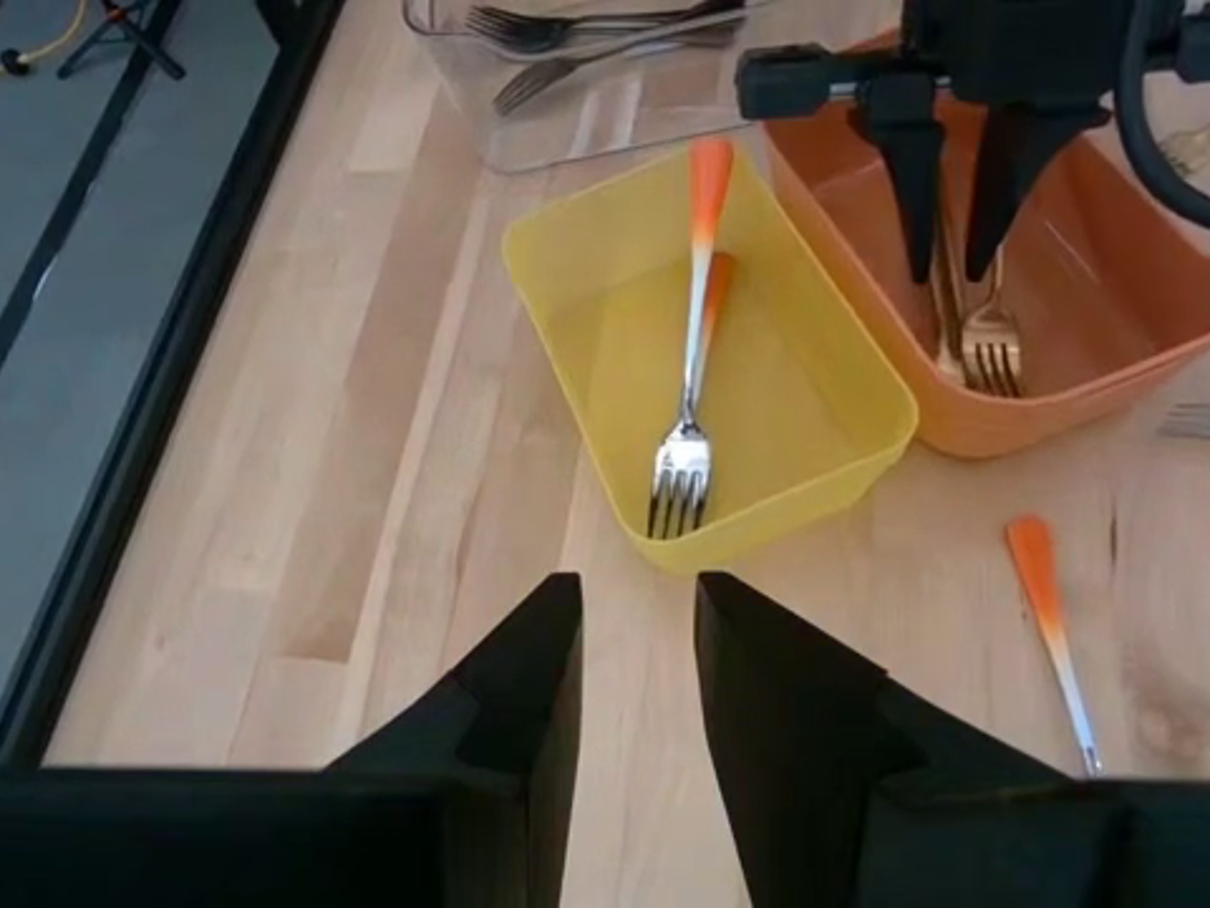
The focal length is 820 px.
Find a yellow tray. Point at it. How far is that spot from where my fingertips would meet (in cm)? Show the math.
Where the fingertips would meet: pixel (635, 605), depth ≈ 11.0 cm
Yellow tray: pixel (578, 281), depth ≈ 44.1 cm
Forward = object depth − fingertip depth = 44.1 − 11.0 = 33.1 cm
Right of the fingertips ≈ 0.0 cm
Down from the fingertips ≈ -11.7 cm
Distance = √(forward² + right² + down²) = √(33.1² + 0.0² + (-11.7)²) = 35.1 cm
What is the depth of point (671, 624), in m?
0.37
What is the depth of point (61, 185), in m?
1.94
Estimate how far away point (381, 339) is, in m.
0.47
